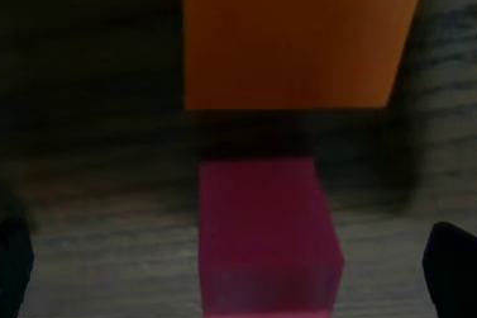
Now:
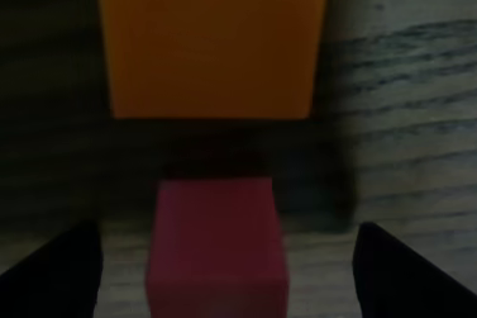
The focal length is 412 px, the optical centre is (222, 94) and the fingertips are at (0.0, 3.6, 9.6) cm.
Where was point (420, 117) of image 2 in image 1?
[468, 97]
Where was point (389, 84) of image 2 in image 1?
[440, 64]
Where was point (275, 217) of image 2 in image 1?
[323, 198]
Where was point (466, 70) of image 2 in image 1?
out of view
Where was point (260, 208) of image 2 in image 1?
[306, 189]
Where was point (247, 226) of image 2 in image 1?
[297, 209]
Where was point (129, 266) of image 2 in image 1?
[164, 245]
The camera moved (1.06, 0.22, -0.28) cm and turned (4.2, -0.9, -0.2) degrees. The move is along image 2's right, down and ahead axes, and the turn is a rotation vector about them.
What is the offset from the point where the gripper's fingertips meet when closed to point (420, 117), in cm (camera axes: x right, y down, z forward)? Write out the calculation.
In image 1: (468, 97)
Lens distortion: small
Corrected for the turn = (468, 97) rotated by (-4.2, 0.9, 0.2) degrees = (478, 128)
Shift in x = 478 - 420 = 58 px
Pixels from centre = 478 - 222 = 256 px
Depth = (focal length * move right - pixels from centre * move ahead) / shift = (412 * 1.06 - 256 * (-0.28)) / 58 = (436.72 - (-71.68)) / 58 = 508.4 / 58 = 8.8 cm
Right of the camera = (x - centre x) * depth / focal length = (420 - 222) * 8.8 / 412 = 4.2 cm
Down from the camera = (y - centre y) * depth / focal length = (117 - 94) * 8.8 / 412 = 0.5 cm
From the fingertips = (right, down, depth) - fingertips = (4.2, 0.5, 8.8) - (0.0, 3.6, 9.6) = (4.2, -3.1, -0.8) cm
Between the fingers? no
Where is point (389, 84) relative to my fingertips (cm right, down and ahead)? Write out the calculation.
In image 1: (440, 64)
Lens distortion: small
Corrected for the turn = (440, 64) rotated by (-4.2, 0.9, 0.2) degrees = (448, 95)
Shift in x = 448 - 389 = 59 px
Pixels from centre = 448 - 222 = 226 px
Depth = (focal length * move right - pixels from centre * move ahead) / shift = (412 * 1.06 - 226 * (-0.28)) / 59 = (436.72 - (-63.28)) / 59 = 500 / 59 = 8.5 cm
Right of the camera = (x - centre x) * depth / focal length = (389 - 222) * 8.5 / 412 = 3.4 cm
Down from the camera = (y - centre y) * depth / focal length = (84 - 94) * 8.5 / 412 = -0.2 cm
From the fingertips = (right, down, depth) - fingertips = (3.4, -0.2, 8.5) - (0.0, 3.6, 9.6) = (3.4, -3.8, -1.1) cm
Between the fingers? no
